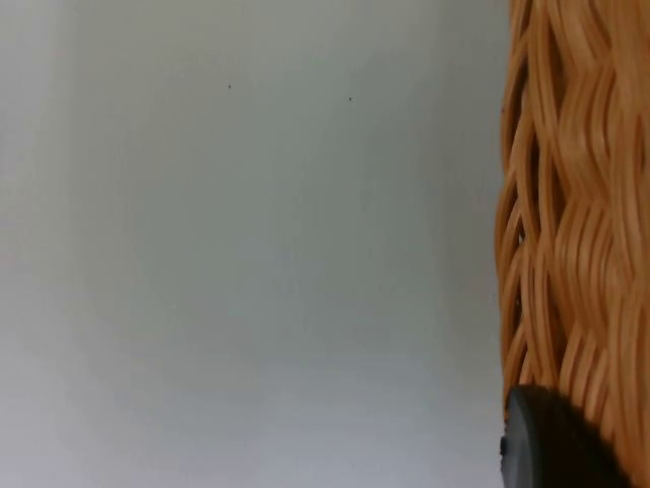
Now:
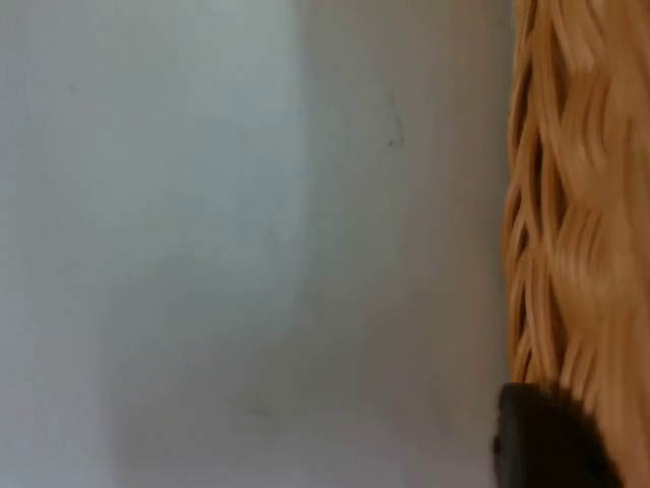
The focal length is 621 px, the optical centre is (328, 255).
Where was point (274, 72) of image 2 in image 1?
out of view
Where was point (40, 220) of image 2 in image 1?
out of view
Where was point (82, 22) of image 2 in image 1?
out of view
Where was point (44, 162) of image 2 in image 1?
out of view
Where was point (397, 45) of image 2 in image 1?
out of view
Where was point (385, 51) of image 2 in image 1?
out of view
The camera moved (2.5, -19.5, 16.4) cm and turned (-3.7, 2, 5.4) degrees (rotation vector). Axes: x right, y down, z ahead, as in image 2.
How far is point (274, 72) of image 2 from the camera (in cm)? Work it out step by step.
Same point in image 1: out of view, so can't triangulate
Depth ~ 13.3 cm
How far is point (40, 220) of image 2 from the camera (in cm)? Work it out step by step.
Same point in image 1: out of view, so can't triangulate
Depth ~ 11.6 cm
